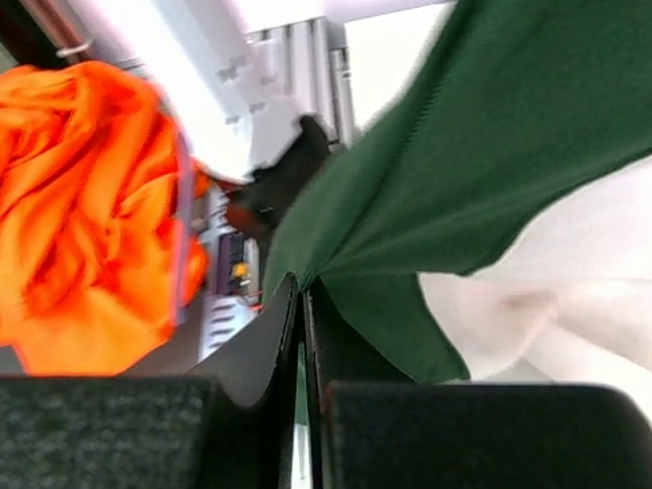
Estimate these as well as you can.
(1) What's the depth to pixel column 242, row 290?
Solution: Close to 0.458m.
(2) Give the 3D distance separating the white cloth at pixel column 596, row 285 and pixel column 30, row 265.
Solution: 0.427m or so.
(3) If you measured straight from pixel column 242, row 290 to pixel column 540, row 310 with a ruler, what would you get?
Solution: Around 0.240m, point to point.
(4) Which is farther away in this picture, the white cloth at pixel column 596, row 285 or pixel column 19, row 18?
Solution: Pixel column 19, row 18 is more distant.
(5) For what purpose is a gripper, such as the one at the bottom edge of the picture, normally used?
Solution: A gripper is normally used for grasping and holding objects.
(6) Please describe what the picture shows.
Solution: The picture shows a dark gripper pinching a piece of dark green fabric, with white fabric to the right, a crumpled bright orange cloth to the left, and blurred equipment in the background.
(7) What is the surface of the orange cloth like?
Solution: The orange cloth is crumpled, with many folds and creases.
